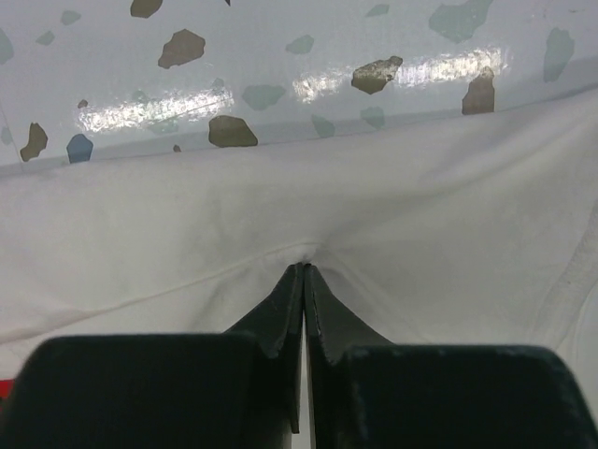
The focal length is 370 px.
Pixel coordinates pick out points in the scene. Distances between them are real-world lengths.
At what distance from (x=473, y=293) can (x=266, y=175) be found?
96 mm

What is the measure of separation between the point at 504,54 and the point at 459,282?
0.287 ft

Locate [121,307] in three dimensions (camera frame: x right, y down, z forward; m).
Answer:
(-0.084, 0.035, 0.165)

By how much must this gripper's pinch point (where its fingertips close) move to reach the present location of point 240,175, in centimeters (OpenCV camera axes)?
(-2.4, -3.9, -0.8)

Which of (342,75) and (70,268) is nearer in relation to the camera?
(342,75)

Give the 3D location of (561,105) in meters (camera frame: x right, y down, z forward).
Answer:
(0.088, -0.043, 0.125)

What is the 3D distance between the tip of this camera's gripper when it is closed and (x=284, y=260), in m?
0.011

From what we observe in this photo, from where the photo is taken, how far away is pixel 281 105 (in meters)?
0.146

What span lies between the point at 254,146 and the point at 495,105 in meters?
0.093

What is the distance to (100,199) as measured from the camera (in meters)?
0.151

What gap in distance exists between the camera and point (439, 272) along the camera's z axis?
0.150 meters

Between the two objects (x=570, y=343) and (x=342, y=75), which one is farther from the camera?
(x=570, y=343)

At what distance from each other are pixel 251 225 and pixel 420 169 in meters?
0.069

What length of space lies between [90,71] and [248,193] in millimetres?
85

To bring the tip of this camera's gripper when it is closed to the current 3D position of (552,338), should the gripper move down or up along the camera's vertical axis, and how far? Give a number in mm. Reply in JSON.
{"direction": "down", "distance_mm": 28}

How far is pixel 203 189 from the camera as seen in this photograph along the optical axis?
14.4cm

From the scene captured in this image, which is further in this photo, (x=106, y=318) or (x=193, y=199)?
(x=106, y=318)

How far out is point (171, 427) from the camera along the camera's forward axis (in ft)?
0.096

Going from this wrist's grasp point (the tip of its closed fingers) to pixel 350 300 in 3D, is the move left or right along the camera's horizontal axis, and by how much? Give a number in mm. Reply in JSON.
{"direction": "right", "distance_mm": 20}

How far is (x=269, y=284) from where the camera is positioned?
0.517 feet

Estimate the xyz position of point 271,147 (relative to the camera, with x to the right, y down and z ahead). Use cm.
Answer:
(-1.3, -3.2, 14.0)

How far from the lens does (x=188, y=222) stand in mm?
149

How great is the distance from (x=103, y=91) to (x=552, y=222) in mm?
187

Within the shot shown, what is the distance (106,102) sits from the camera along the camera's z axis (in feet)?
0.506

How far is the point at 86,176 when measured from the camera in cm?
15.0
